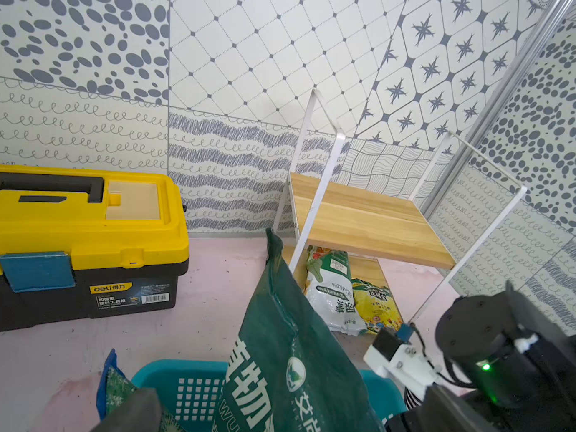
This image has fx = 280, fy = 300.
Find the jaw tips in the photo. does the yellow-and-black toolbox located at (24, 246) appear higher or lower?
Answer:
higher
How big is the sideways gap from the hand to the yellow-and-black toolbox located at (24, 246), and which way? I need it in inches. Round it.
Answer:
12 inches left
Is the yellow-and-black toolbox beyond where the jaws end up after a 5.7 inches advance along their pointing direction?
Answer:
yes
